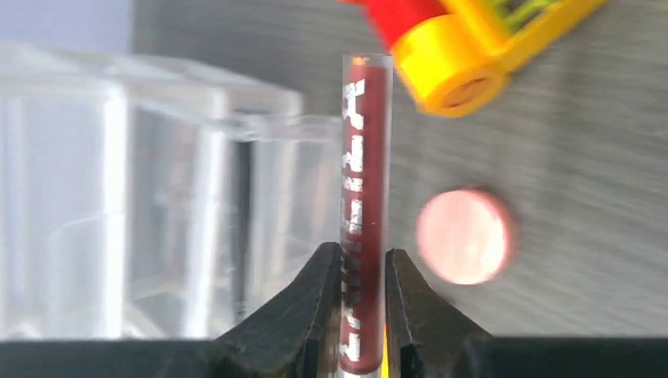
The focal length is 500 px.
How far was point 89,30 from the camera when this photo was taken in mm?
602

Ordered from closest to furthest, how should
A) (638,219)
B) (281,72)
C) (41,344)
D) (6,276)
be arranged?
(41,344) → (638,219) → (6,276) → (281,72)

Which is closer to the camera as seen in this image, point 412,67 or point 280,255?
point 412,67

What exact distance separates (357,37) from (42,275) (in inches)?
9.35

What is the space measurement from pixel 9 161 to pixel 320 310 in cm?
22.4

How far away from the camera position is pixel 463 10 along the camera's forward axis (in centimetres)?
23.3

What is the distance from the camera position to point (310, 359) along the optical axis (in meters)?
0.070

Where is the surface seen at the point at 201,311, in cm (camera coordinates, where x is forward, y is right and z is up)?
(36.8, -9.6, -9.0)

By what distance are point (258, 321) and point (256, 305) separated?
9.08 inches

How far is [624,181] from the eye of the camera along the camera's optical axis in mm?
229

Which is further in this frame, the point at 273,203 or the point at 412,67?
the point at 273,203

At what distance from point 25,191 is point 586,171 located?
0.937ft

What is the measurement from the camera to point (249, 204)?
30.2cm

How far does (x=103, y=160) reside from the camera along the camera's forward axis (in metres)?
0.286

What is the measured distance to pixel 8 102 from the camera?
246 mm

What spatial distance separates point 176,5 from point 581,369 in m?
0.513

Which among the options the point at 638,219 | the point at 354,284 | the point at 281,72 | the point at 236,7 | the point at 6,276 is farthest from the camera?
the point at 236,7

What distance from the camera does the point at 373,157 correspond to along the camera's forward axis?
12.7cm

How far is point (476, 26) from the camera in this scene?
231 mm

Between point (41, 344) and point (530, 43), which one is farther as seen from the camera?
point (530, 43)

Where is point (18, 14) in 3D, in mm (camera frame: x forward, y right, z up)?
(552, -333, 186)

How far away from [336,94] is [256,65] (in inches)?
3.63

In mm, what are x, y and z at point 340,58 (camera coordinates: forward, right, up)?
(346, 6, 91)
